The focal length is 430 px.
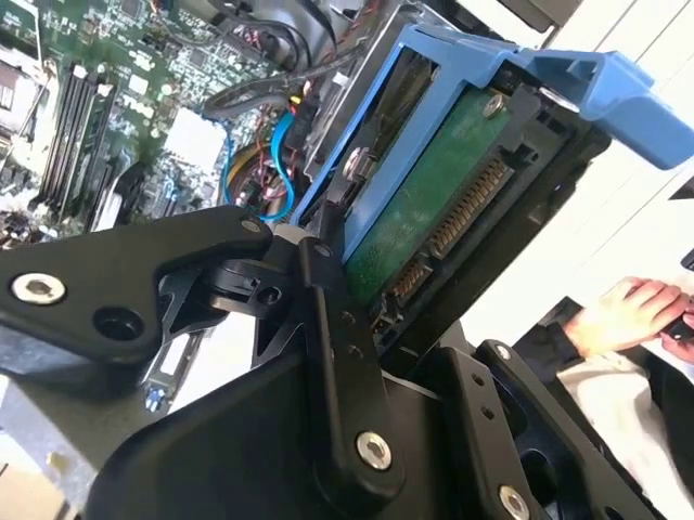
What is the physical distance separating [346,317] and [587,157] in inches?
2.33

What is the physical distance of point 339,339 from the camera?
0.282 feet

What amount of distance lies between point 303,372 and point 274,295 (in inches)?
1.32

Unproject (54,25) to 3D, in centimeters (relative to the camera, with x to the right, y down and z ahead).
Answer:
(-23.6, -18.9, 34.5)

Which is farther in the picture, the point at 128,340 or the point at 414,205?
the point at 414,205

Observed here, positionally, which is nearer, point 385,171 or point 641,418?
point 385,171

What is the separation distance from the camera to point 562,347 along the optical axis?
672mm

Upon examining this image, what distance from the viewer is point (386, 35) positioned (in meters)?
0.229

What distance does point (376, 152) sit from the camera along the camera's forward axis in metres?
0.153

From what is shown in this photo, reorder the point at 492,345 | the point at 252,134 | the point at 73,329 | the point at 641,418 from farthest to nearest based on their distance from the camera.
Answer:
the point at 641,418, the point at 252,134, the point at 492,345, the point at 73,329

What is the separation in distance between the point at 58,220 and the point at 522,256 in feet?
1.589

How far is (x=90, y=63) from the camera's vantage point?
358 millimetres

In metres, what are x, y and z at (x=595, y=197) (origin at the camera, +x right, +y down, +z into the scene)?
(0.257, -0.062, 0.437)

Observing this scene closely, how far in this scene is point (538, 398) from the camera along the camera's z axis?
0.349ft

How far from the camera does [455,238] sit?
0.330 feet

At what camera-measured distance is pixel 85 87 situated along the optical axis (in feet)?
1.168

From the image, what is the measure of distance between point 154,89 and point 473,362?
1.223ft

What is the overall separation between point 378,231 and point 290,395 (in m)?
0.061

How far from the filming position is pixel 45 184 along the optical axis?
0.409 meters

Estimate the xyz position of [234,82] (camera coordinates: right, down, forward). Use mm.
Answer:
(-95, -151, 367)

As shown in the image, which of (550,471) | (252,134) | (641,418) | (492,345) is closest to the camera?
(550,471)

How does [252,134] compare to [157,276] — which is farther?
[252,134]

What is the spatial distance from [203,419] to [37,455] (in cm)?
2.5
